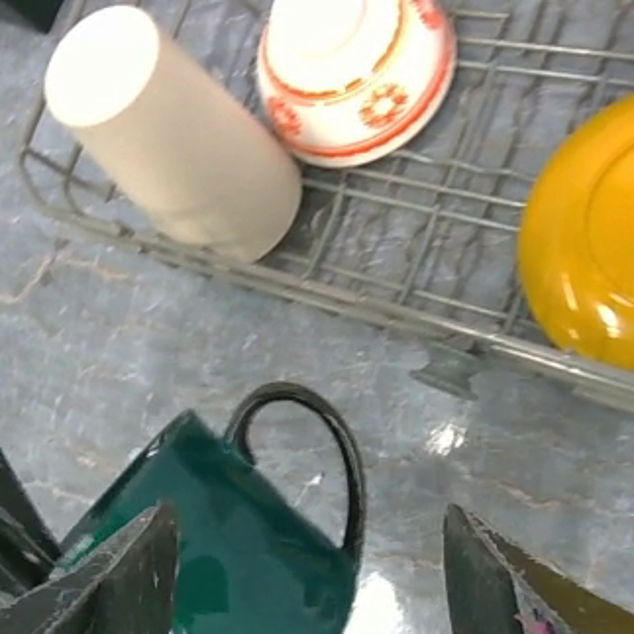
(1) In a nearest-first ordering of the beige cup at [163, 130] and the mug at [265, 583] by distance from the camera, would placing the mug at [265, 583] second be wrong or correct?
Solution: Wrong.
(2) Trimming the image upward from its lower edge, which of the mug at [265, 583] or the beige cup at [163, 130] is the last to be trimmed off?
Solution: The beige cup.
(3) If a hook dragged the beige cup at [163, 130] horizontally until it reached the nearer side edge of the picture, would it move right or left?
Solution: Left.
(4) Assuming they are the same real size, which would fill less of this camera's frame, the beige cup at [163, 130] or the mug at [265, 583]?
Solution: The beige cup.
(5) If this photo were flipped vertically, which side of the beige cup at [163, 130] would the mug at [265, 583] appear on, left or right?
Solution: Right.
